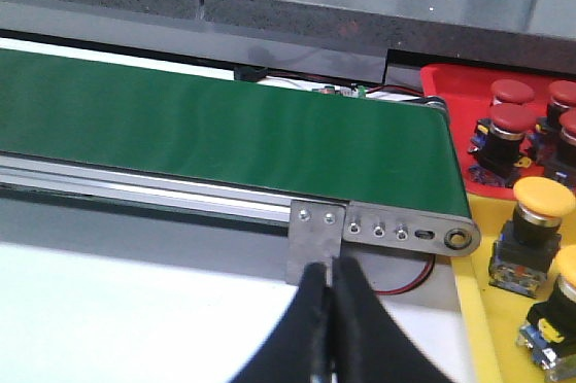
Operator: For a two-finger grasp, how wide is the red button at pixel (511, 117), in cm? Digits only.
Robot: 3.5
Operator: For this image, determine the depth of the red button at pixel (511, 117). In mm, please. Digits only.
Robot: 400
